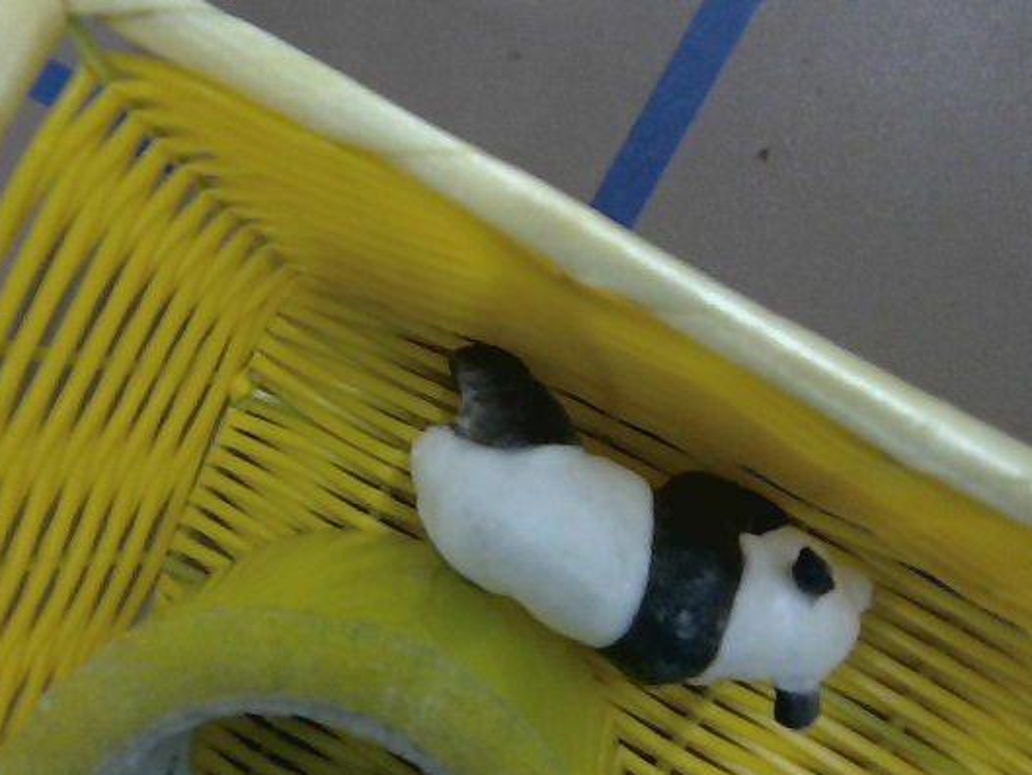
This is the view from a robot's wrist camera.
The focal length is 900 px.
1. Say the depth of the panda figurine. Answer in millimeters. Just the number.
142
